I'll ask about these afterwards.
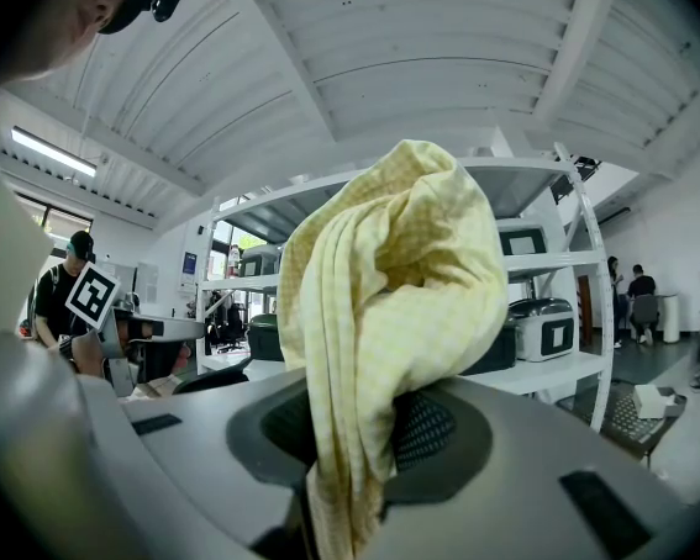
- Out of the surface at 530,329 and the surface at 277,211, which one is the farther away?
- The surface at 277,211
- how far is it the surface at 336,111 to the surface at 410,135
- About 63.2 centimetres
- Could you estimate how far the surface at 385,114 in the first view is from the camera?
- About 119.6 centimetres
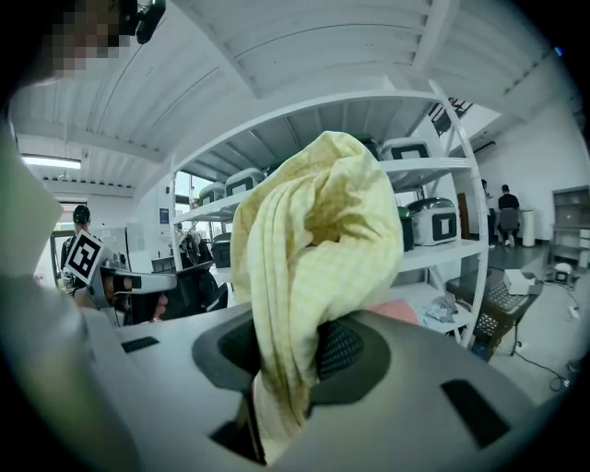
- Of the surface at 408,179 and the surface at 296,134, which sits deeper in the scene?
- The surface at 296,134
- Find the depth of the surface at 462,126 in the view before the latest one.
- About 102.3 centimetres
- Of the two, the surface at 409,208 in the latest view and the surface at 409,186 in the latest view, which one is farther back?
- The surface at 409,186 in the latest view
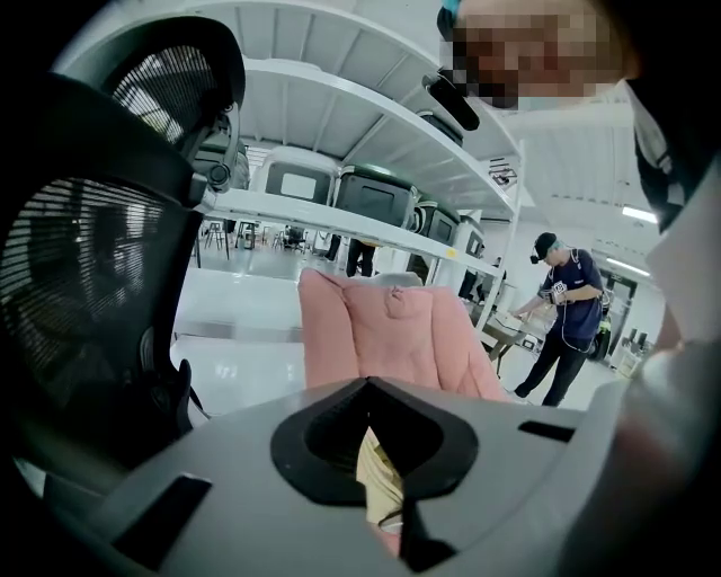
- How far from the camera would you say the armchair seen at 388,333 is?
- About 46.6 centimetres
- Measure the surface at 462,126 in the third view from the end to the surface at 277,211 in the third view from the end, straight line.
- About 149.1 centimetres
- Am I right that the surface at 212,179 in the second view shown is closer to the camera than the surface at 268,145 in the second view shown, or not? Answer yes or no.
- No
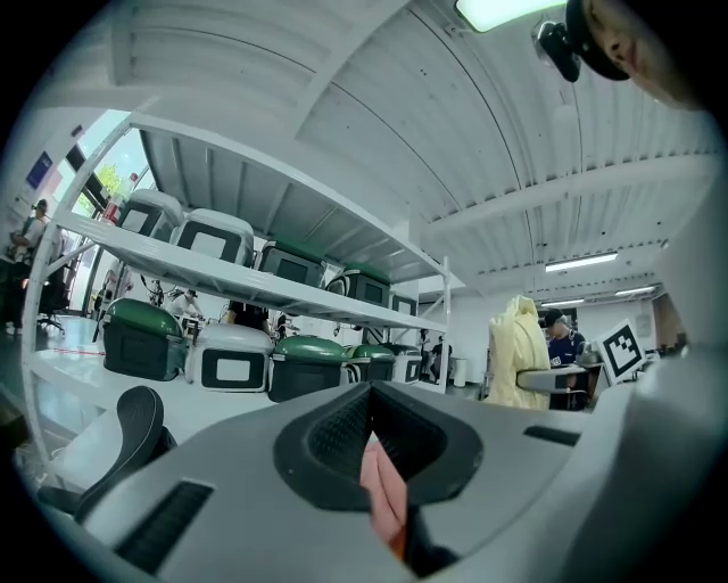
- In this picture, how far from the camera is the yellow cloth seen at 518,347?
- About 18.1 centimetres
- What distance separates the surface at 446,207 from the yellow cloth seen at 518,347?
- About 199.5 centimetres
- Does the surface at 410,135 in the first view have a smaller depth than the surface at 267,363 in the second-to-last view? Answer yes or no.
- No
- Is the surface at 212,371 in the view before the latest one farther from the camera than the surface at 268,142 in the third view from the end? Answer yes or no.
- No
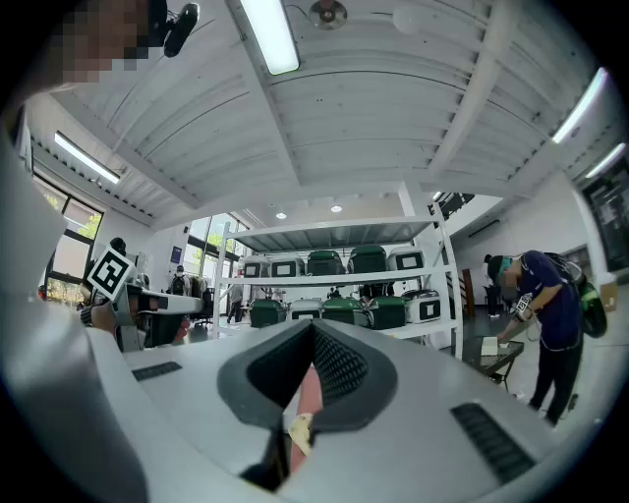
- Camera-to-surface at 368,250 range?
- About 110.1 centimetres
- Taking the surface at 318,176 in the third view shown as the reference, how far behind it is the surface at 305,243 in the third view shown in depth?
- About 365.0 centimetres
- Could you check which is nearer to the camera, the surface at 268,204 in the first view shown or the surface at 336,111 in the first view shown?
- The surface at 268,204 in the first view shown
